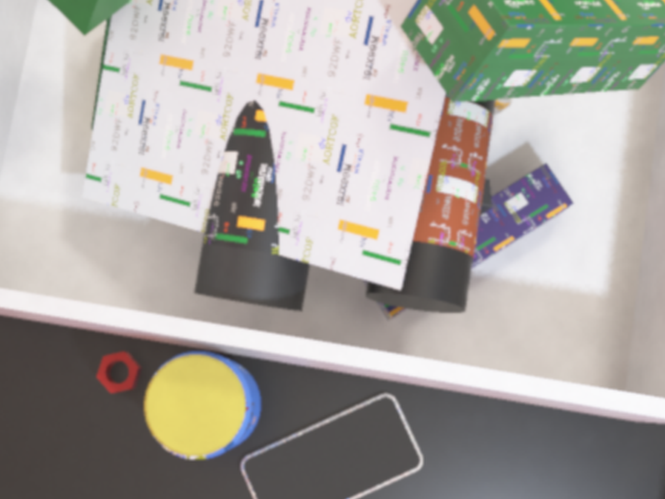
The distance between the lens and the nut at column 106, row 372 is 0.801 m.
The distance between the lens and the phone at column 330, row 462 is 0.795 m.
The distance between the lens and pixel column 103, row 258 is 0.826 m.
The distance between the lens and pixel column 303, row 92 is 0.695 m.
The distance between the lens and pixel column 492, row 145 is 0.847 m.
The distance between the lens and pixel column 215, row 51 is 0.726 m.
Comparing how far pixel column 532, row 94 and pixel column 615, row 317 are from the camera, the farther is pixel column 615, row 317.
Pixel column 553, row 327 sits 0.821 m from the camera.
